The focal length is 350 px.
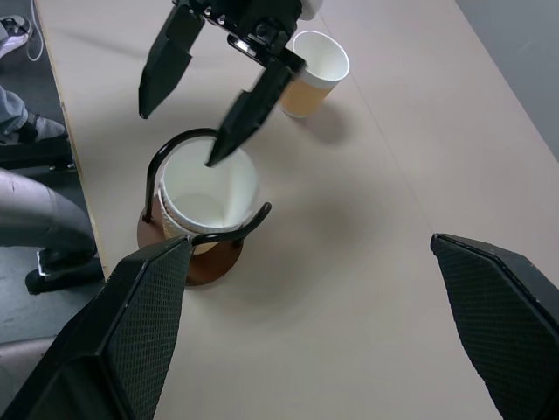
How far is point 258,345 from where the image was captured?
34.0cm

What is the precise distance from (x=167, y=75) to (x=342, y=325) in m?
0.303

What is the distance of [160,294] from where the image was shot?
0.080 meters

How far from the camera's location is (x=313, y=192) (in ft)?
1.413

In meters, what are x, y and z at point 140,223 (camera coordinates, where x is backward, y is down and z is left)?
(-0.339, 0.012, 0.132)

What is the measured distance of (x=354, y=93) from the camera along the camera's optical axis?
1.721 feet

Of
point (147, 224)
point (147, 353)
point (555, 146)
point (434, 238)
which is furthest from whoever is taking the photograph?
point (555, 146)

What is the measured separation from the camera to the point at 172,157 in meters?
0.253

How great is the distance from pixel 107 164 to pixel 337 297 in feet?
0.935

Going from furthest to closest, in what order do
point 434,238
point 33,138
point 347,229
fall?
point 33,138, point 347,229, point 434,238

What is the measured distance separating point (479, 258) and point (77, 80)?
423mm

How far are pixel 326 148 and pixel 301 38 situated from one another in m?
0.140

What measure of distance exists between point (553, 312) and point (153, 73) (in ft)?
0.734

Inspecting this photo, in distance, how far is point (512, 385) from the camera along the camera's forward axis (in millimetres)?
70

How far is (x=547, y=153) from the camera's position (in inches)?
26.74

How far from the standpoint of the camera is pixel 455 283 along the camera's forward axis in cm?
9.2

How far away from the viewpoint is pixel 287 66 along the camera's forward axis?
20.3 centimetres

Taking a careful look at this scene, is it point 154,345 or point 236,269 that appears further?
point 236,269

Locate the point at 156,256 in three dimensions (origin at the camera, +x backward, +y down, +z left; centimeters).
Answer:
(-8.0, 1.1, 2.7)

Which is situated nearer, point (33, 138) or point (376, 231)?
point (376, 231)

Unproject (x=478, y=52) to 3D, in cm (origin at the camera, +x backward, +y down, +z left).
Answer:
(-71.6, -33.5, -42.9)

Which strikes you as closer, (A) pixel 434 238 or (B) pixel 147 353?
(B) pixel 147 353

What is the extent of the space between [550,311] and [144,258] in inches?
3.21
